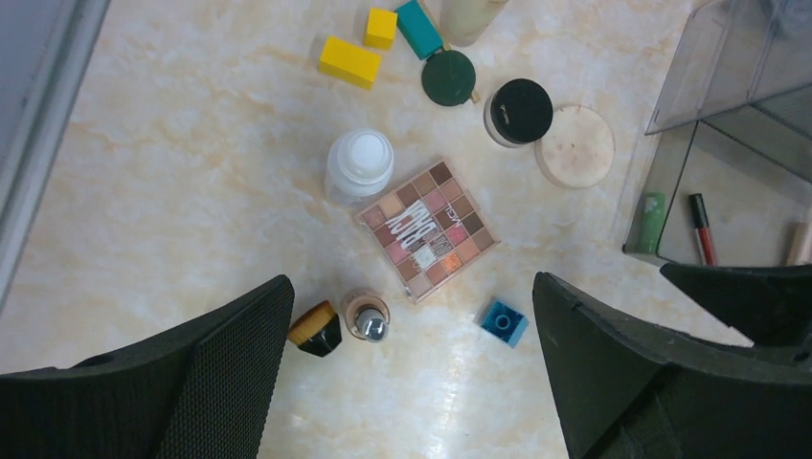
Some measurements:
For someone standing in front of the camera and facing it, is the beige disc to their right or left?
=> left
Treating the image as a 2D array with row 0 at the bottom, is the blue cube @ (x=506, y=322) in a lower-numbered row than the red lip gloss?
=> yes
Tapping the white bottle @ (x=362, y=157) on its right side as the camera sees it: will that move the white bottle @ (x=362, y=157) away from the red lip gloss?
=> yes
If this photo were flipped top-to-bottom, on which side would the red lip gloss appear, left or right?
=> right
If the two objects switched spots, which would shift right in the camera's view, the beige disc or the white bottle @ (x=362, y=157)?
=> the white bottle
With a gradient filter shading the lower part of the frame, which of the blue cube @ (x=506, y=322) or the red lip gloss receives heavier shading?
=> the blue cube
